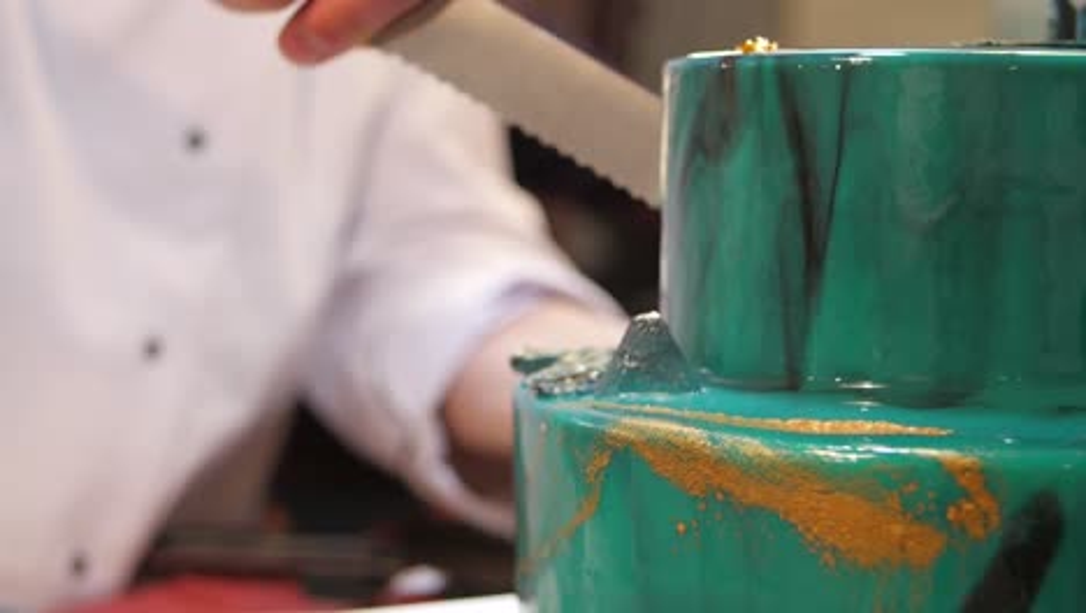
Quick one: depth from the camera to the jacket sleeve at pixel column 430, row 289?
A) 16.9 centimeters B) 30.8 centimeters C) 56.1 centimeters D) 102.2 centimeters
D
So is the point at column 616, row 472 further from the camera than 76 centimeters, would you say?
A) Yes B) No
B
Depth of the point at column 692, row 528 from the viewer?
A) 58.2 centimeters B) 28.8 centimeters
A
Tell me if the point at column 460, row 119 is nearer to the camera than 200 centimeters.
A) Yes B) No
A
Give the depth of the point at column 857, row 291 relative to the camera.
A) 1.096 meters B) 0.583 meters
B
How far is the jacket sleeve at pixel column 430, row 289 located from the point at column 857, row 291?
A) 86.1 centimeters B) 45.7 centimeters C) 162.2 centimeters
B
